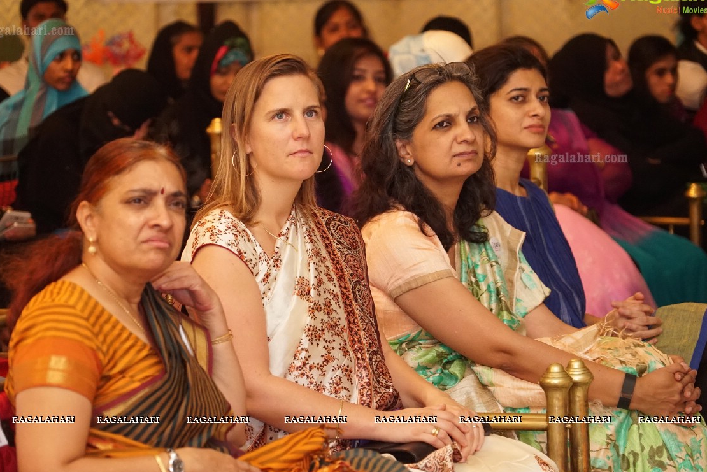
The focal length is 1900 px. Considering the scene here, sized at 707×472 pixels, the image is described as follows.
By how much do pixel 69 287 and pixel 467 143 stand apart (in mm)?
2222

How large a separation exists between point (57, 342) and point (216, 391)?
60 centimetres

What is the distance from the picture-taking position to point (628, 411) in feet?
16.8

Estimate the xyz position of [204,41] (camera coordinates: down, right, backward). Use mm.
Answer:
(-1033, -794, -10078)

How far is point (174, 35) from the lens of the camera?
1071cm

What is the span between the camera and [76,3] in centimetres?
1199

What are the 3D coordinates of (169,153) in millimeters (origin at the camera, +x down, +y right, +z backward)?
(-163, -366, -3766)

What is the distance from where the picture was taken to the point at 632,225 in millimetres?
9272

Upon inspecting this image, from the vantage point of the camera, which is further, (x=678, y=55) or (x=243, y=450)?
(x=678, y=55)

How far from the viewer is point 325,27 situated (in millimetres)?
11718

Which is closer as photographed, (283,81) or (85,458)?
(85,458)

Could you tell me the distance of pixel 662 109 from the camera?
35.2 ft

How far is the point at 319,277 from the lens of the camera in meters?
4.63

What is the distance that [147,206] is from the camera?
3.57 metres

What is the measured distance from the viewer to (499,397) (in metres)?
5.33

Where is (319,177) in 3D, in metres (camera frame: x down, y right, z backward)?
(-0.26, -0.15, -8.42)

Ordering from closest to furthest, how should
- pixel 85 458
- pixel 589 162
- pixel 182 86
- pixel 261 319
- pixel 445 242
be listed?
pixel 85 458, pixel 261 319, pixel 445 242, pixel 589 162, pixel 182 86

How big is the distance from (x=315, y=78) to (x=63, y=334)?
66.3 inches

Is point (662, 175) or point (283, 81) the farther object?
point (662, 175)

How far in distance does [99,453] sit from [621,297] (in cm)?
470

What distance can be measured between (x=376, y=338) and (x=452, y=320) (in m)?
0.39

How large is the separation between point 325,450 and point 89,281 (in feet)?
1.96

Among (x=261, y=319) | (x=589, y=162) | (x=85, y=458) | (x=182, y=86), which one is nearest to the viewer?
(x=85, y=458)
